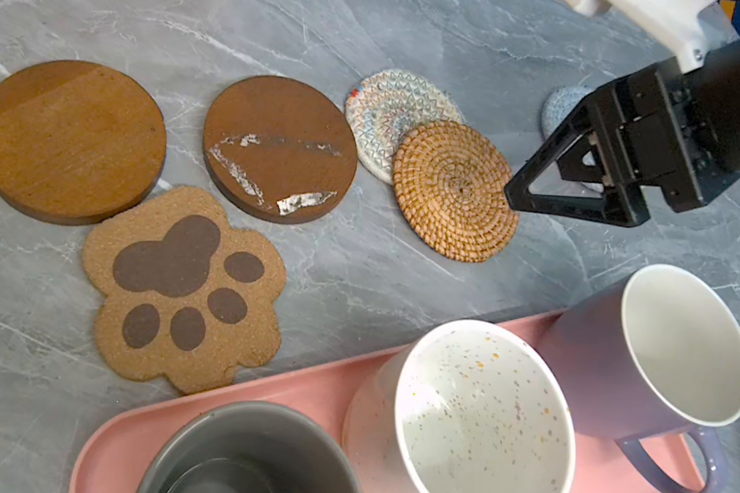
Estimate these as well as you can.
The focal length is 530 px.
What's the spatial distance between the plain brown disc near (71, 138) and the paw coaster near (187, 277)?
approximately 10.9 centimetres
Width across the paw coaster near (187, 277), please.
approximately 10.8 centimetres
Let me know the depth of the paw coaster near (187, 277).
approximately 32.3 centimetres
